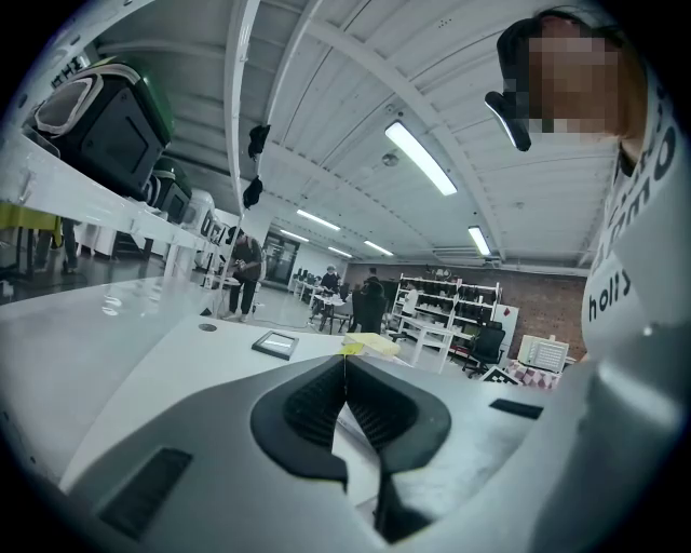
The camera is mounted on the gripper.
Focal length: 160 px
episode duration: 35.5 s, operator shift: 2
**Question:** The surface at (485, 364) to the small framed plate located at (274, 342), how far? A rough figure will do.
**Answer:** 3.9 m

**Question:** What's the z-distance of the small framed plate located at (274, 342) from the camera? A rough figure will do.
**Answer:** 0.5 m

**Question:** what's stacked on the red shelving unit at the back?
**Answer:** The shelving unit is white, not red; it holds dark items

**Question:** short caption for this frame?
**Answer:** Gripper view of a busy workshop

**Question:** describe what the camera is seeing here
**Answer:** A fisheye view past dark ribbed gripper fingers over a white table, with a person close by on the right whose face is pixelated, and people, desks and white shelves in a large room behind.

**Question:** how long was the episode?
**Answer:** 35.5 s

